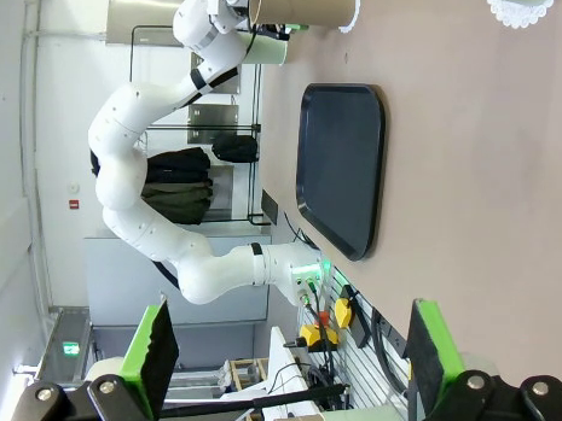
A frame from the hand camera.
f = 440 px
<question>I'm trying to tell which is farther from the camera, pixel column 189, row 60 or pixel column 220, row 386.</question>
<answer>pixel column 189, row 60</answer>
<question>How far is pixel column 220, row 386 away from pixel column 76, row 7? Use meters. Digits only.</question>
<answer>4.04</answer>
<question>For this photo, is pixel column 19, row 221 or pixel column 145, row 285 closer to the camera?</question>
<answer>pixel column 19, row 221</answer>
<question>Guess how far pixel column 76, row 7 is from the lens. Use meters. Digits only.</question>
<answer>3.88</answer>
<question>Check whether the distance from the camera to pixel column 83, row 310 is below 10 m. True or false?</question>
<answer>True</answer>
